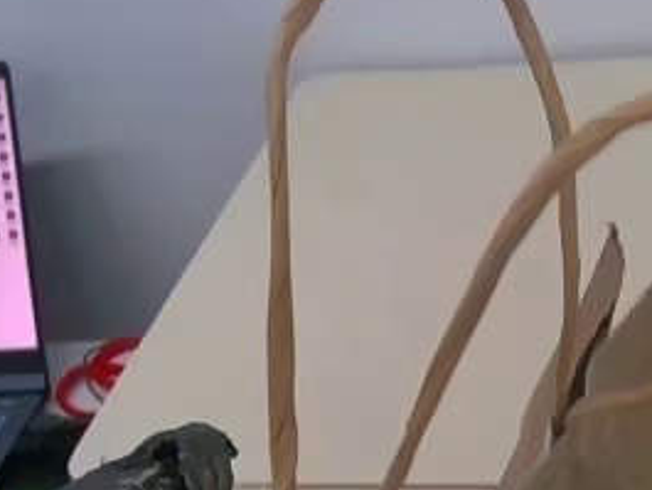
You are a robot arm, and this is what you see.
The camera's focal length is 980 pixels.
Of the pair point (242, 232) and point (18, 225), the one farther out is point (18, 225).
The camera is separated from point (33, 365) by 75.6cm.
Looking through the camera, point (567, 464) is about 18.4cm away.
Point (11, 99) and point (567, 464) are 67.1cm apart.
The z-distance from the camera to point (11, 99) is 77.8cm.
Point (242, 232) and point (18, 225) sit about 27.8cm from each other.
